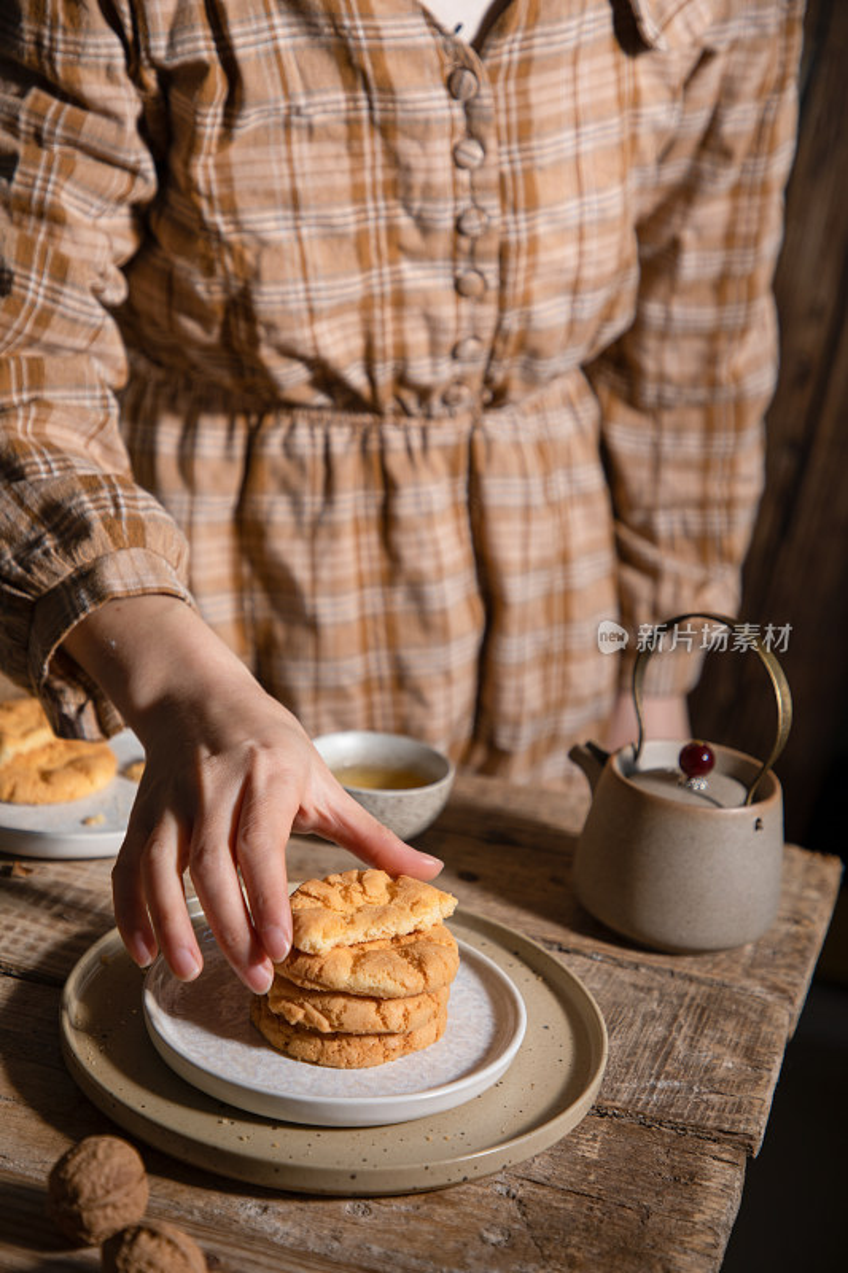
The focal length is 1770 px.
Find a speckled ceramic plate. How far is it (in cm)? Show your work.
Location: (342, 1152)
Edge pixels: (80, 1086), (595, 1086)
Apparent size = 595 - 80 = 515 px
Real size ≈ 21.1 cm
Depth = focal length × real size / apparent size = 1770 × 21.1 / 515 = 72.5 cm
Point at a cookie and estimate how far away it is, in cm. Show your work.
Location: (342, 1043)
Edge pixels: (253, 1023), (439, 1038)
Apparent size = √((439 - 253)² + (1038 - 1023)²) = 187 px
Real size ≈ 7.8 cm
Depth = focal length × real size / apparent size = 1770 × 7.8 / 187 = 73.8 cm
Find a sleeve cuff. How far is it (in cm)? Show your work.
Location: (66, 613)
Edge pixels: (51, 724), (132, 548)
Apparent size = √((132 - 51)² + (724 - 548)²) = 194 px
Real size ≈ 9.1 cm
Depth = focal length × real size / apparent size = 1770 × 9.1 / 194 = 83.0 cm
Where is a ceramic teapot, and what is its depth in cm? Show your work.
Location: (684, 831)
Edge pixels: (669, 949), (713, 615)
Apparent size = √((713 - 669)² + (949 - 615)²) = 337 px
Real size ≈ 16.6 cm
Depth = focal length × real size / apparent size = 1770 × 16.6 / 337 = 87.2 cm
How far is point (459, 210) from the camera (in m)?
1.038
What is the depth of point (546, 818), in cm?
102.9
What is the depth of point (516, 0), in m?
1.008
